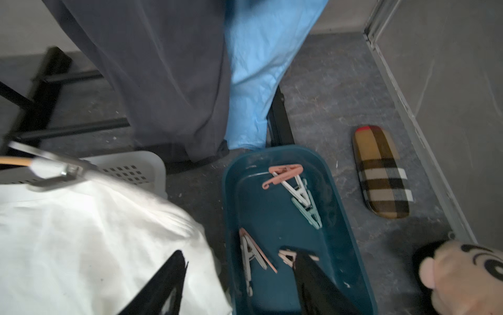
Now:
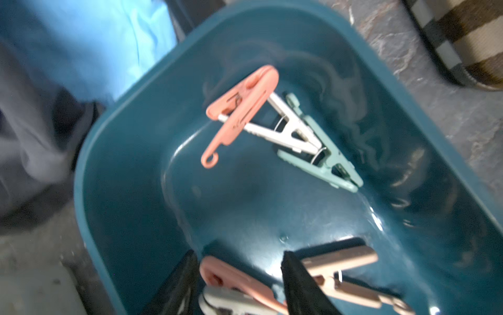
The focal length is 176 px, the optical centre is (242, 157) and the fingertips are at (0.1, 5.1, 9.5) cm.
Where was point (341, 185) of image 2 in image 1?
[313, 223]
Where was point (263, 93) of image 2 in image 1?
[294, 173]
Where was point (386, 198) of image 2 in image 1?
[330, 237]
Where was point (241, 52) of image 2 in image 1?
[293, 156]
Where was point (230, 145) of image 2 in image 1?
[275, 185]
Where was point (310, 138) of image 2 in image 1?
[307, 199]
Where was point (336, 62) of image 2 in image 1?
[325, 177]
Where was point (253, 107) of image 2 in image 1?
[289, 176]
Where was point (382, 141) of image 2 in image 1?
[334, 213]
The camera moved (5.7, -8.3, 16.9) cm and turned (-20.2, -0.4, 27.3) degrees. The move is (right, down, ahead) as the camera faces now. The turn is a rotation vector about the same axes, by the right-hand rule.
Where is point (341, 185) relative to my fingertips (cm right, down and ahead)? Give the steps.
Same point in image 1: (313, 223)
Lens distortion: small, but non-square pixels can throw off triangulation
Depth ~ 12.4 cm
Right of the camera ~ 7.0 cm
Down from the camera ~ 1.8 cm
Offset = (right, down, depth) - fingertips = (7.0, 1.8, 12.4) - (0.1, 5.1, 9.5) = (6.9, -3.3, 2.9) cm
Between the fingers? no
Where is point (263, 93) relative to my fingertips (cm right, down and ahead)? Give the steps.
Same point in image 1: (294, 173)
Lens distortion: small, but non-square pixels can throw off triangulation
Depth ~ 12.2 cm
Right of the camera ~ 1.4 cm
Down from the camera ~ -4.1 cm
Offset = (right, down, depth) - fingertips = (1.4, -4.1, 12.2) - (0.1, 5.1, 9.5) = (1.3, -9.2, 2.7) cm
Between the fingers? no
